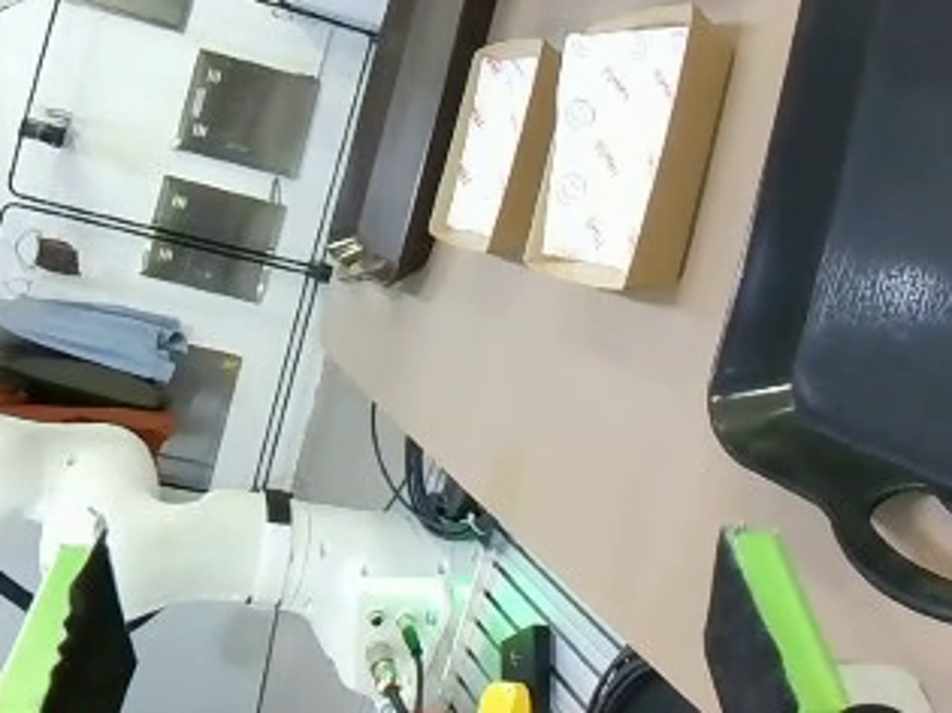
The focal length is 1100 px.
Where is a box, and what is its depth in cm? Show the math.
Position in the image: (645, 77)
Edge pixels: (594, 286), (658, 9)
Size in pixels = √((658 − 594)² + (286 − 9)²) = 284 px
Physical size ≈ 14.7 cm
Depth = focal length × physical size ÷ size in pixels = 1100 × 14.7 ÷ 284 = 56.9 cm
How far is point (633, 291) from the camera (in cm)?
55.2
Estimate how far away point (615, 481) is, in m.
0.52
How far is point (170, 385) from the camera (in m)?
4.10
